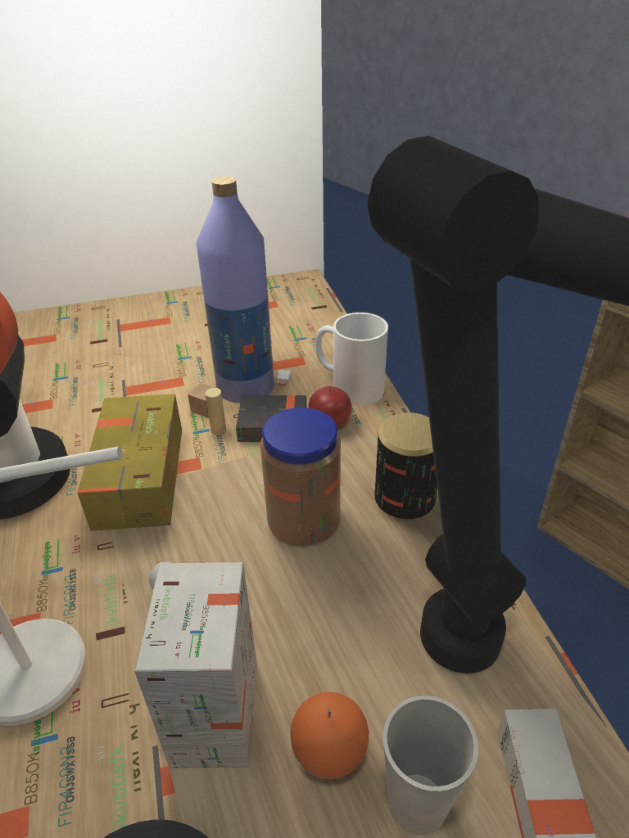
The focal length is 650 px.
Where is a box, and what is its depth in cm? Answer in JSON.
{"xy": [200, 664], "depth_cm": 46.1}
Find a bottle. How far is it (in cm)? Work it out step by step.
Position in the image: (235, 295)
Edges: (221, 177), (251, 394)
Span in the image = √((251 − 221)² + (394 − 177)²) = 219 px
Physical span ≈ 30.2 cm
Distance from the camera = focal length × physical span / span in the image = 650 × 30.2 / 219 = 89.6 cm
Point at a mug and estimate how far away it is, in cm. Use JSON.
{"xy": [357, 356], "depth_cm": 89.2}
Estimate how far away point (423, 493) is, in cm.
74.3
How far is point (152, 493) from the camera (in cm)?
73.6
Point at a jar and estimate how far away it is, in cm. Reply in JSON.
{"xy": [301, 475], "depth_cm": 66.8}
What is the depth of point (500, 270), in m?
0.33
